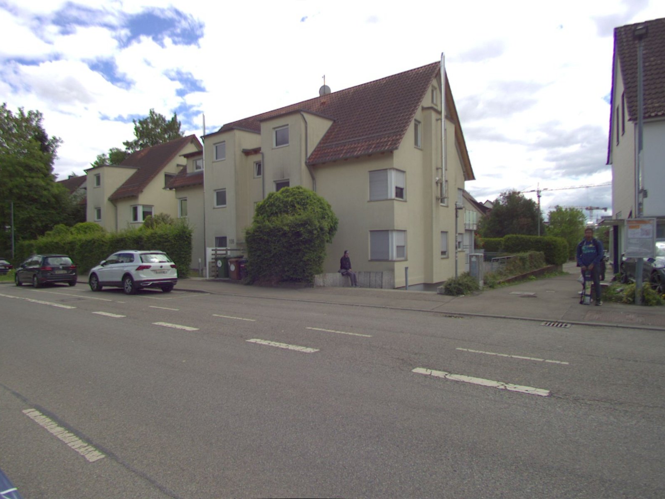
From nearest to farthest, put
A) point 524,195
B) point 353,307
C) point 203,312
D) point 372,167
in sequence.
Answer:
point 203,312
point 353,307
point 372,167
point 524,195

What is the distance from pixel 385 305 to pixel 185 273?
41.9 feet

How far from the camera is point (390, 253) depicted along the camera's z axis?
19.5 metres

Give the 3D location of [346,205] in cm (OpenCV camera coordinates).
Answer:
(66, -212, 2071)

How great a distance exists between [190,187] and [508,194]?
38040 mm

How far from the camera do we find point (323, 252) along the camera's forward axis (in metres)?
16.4

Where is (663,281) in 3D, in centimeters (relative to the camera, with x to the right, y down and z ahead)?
(787, 74, 1047)

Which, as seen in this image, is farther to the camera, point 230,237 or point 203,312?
point 230,237

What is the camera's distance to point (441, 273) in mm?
22589

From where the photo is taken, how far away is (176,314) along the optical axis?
1012cm

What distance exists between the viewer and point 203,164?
25.3 meters

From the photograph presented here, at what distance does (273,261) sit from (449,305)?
7.91 m

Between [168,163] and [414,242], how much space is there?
23.0 m

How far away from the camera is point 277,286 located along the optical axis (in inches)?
649

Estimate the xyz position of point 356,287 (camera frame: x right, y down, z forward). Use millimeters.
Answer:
(911, 1438, 16265)

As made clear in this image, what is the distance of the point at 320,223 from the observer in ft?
51.8

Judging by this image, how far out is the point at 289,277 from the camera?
1636cm

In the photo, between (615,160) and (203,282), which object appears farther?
(615,160)

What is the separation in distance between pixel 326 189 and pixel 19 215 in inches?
1210

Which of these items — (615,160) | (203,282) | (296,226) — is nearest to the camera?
(296,226)

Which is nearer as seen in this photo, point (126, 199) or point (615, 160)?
point (615, 160)

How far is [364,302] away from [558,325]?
16.6 feet

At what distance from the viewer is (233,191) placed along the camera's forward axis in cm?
2395
